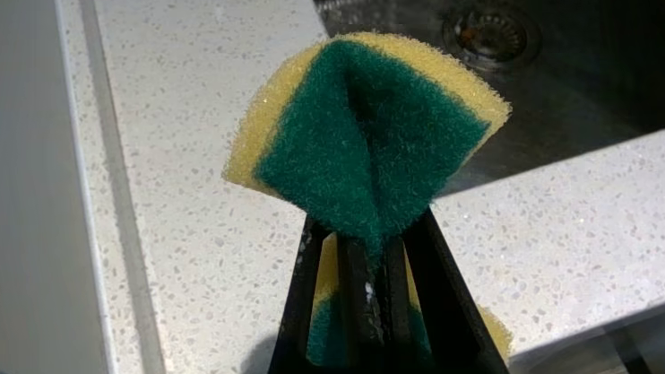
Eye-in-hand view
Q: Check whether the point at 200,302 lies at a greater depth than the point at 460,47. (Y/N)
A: N
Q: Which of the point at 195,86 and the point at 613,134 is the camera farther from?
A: the point at 613,134
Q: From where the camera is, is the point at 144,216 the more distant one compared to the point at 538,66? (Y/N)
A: N
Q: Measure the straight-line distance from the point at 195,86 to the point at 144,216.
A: about 10.2 cm
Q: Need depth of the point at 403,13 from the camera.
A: about 73.9 cm
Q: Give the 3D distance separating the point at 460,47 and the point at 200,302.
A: about 51.4 cm
